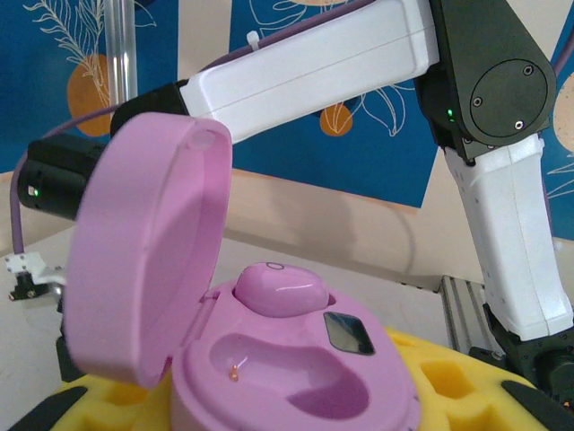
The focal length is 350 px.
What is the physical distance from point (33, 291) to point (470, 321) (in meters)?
0.588

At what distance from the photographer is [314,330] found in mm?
68

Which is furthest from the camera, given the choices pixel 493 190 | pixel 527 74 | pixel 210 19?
pixel 210 19

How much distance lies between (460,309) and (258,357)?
62.8 cm

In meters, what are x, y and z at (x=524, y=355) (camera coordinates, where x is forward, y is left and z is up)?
(0.333, -0.225, -0.135)

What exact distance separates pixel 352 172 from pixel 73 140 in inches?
19.65

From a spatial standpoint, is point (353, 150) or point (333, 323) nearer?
point (333, 323)

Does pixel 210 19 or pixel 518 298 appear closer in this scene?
pixel 518 298

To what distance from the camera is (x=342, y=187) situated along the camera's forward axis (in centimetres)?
70.2

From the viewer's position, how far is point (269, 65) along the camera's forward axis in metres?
0.249

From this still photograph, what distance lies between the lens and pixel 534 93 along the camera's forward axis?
230 mm

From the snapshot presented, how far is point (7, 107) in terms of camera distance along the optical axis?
55.3 cm

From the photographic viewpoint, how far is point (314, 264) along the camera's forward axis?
674mm

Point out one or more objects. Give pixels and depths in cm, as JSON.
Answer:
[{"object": "open charging case", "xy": [377, 386], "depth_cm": 5.5}]

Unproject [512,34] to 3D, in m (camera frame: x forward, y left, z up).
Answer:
(0.218, -0.140, 0.112)

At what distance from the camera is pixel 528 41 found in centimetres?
21.9

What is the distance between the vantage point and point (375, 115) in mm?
641

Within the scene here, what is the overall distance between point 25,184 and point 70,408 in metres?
0.282
